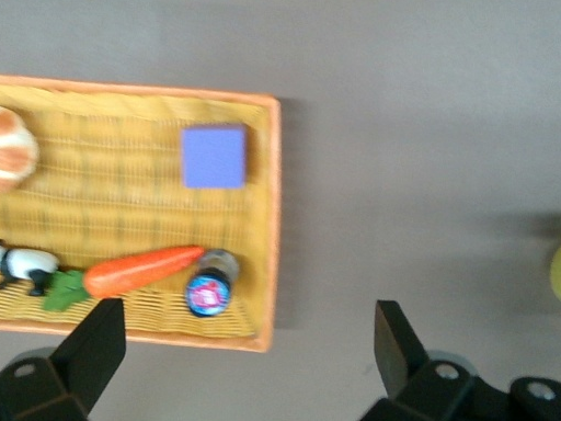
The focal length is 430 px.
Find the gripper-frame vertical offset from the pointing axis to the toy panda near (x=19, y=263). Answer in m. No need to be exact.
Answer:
down 0.08 meters
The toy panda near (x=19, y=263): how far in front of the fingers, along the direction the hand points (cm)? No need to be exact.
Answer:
roughly 32 centimeters
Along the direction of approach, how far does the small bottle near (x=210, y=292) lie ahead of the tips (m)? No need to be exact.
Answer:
roughly 0.26 meters
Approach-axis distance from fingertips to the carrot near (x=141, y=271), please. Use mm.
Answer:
roughly 320 millimeters
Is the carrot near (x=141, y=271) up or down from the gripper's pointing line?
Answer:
down
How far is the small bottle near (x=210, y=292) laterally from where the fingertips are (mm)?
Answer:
left 57 millimeters
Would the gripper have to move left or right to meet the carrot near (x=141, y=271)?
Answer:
left
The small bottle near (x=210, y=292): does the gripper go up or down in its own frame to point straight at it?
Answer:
down
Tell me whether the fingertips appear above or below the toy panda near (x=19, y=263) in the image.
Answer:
below
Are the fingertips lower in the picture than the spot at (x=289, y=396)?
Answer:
no
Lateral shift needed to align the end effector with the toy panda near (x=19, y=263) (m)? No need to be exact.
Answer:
left 0.29 meters
